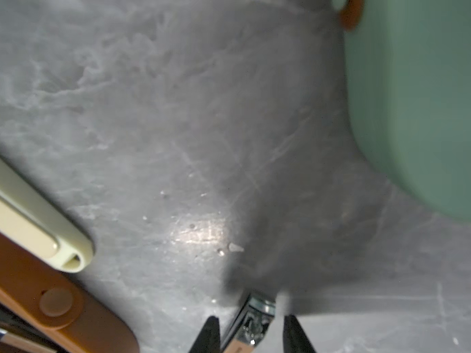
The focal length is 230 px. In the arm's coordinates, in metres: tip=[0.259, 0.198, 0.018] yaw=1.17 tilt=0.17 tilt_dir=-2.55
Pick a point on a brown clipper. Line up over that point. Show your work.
Brown clipper: at (240, 349)
Going straight down, the gripper lands at: (242, 311)
Offset right in the image ≈ -0.001 m
Offset up in the image ≈ -0.021 m
Image right, in the arm's axes = (cos(yaw), sin(yaw)) = (cos(1.17), sin(1.17)) = (0.390, 0.921)
Image up, in the arm's axes = (-sin(yaw), cos(yaw)) = (-0.921, 0.390)
Move = offset right × image right + offset up × image up = -0.001 × (0.390, 0.921) + (-0.021) × (-0.921, 0.390) = (0.019, -0.009) m
Target = tip + move = (0.259, 0.198) + (0.019, -0.009) = (0.278, 0.189) m
Length of the move = √(0.019² + (-0.009)²) = 0.021 m
Lined up before the move (within 0.02 m)? 0.021 ≥ 0.02, so no
